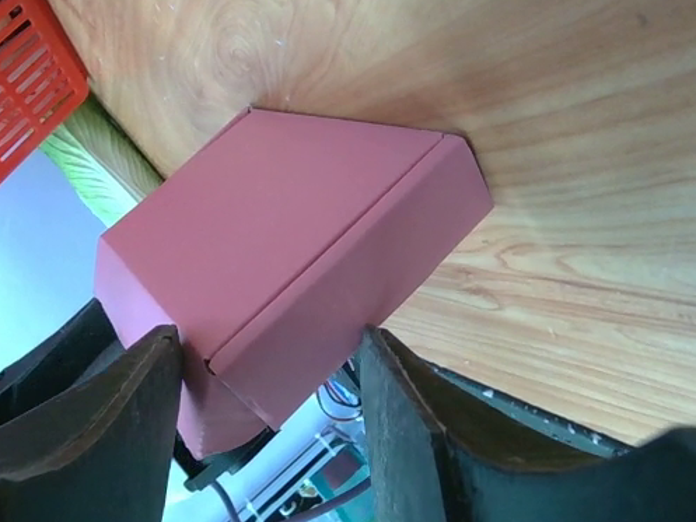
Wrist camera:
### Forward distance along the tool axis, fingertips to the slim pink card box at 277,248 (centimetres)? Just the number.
2.4

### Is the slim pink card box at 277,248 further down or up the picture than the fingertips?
up

